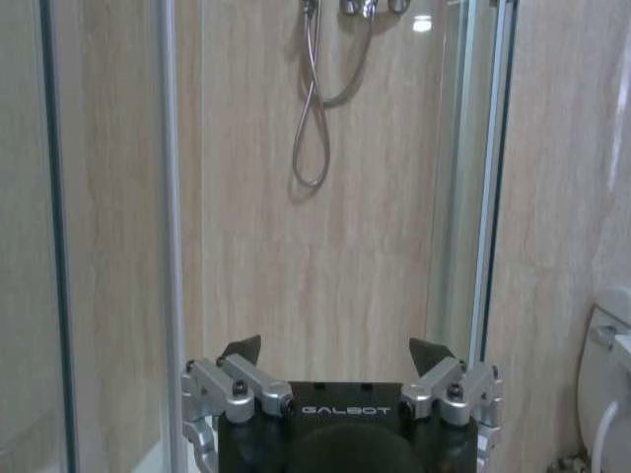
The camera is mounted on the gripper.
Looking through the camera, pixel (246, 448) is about 12.3 centimeters away.
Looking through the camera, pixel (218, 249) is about 112.9 centimeters away.
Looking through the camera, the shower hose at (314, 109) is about 104.3 centimeters away.
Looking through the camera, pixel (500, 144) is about 56.6 centimeters away.
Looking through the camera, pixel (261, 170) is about 108.4 centimeters away.
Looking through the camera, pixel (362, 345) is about 106.6 centimeters away.
